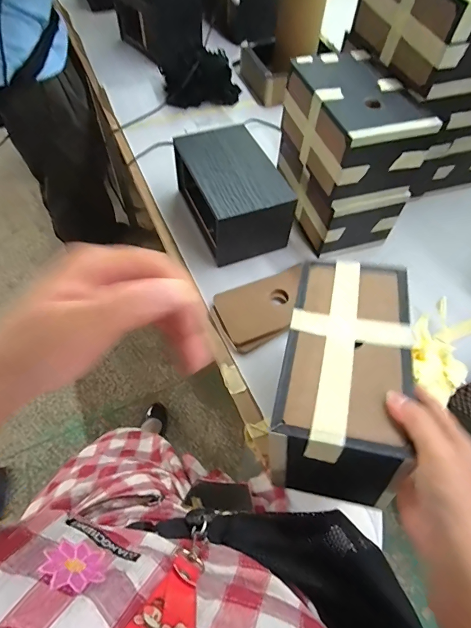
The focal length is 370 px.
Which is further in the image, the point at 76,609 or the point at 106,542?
the point at 106,542

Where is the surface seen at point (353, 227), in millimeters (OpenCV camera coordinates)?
(194, -143, 601)

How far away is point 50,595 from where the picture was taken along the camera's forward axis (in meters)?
0.19

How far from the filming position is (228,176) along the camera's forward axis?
587 millimetres

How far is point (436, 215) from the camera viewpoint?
0.71m

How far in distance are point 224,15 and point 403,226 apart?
33.25 inches

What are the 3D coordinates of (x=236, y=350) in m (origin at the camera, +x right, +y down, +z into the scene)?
(0.001, 0.054, 0.540)

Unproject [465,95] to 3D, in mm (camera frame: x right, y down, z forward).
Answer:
(347, -330, 554)

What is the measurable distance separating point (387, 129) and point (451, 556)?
460mm

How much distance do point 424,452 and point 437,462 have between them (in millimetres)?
10

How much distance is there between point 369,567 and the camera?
34.9 cm

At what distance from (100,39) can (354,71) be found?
0.84 metres

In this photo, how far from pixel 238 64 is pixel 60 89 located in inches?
17.67

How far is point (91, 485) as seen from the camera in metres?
0.48

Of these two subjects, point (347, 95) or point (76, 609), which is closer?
point (76, 609)

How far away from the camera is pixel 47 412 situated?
1.20 m

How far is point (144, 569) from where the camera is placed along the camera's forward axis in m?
0.24

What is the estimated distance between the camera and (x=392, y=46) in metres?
0.54

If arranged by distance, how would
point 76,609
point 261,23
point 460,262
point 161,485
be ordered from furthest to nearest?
1. point 261,23
2. point 460,262
3. point 161,485
4. point 76,609

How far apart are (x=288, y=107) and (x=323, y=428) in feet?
1.73

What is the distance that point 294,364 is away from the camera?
0.33 metres

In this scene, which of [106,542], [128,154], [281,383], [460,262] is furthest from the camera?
[128,154]

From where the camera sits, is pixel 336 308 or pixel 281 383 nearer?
pixel 281 383
